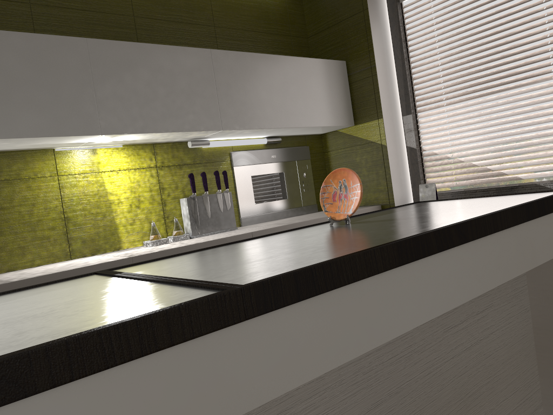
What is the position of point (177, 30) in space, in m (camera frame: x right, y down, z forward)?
(-0.58, -1.03, 2.78)

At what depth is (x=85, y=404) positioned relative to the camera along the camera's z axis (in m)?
0.60

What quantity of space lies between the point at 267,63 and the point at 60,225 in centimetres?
142

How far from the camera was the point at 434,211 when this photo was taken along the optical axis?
1646mm

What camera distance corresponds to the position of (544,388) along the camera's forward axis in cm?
185

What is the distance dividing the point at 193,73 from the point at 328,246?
63.6 inches

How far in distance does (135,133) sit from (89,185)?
41 cm

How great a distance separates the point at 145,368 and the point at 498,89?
2.61m

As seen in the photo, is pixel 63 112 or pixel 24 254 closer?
pixel 63 112

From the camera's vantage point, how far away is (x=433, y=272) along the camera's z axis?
1.10 metres

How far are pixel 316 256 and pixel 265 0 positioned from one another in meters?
2.68

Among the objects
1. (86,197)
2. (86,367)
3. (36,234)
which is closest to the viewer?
(86,367)

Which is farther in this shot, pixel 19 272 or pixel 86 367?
pixel 19 272

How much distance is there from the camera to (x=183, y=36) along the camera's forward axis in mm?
2800

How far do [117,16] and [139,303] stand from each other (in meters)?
2.23

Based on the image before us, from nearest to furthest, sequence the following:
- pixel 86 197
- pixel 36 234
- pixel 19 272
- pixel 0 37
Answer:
pixel 0 37 < pixel 19 272 < pixel 36 234 < pixel 86 197

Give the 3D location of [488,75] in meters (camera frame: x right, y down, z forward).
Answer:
(1.19, -0.74, 2.68)

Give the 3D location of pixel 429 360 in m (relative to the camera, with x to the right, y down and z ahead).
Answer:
(0.45, 0.45, 1.41)

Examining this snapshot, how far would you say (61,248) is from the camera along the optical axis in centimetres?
231

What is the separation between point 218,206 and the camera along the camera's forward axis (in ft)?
8.88

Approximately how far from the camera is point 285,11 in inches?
131

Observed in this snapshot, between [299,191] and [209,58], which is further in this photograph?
[299,191]

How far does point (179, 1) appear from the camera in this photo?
110 inches
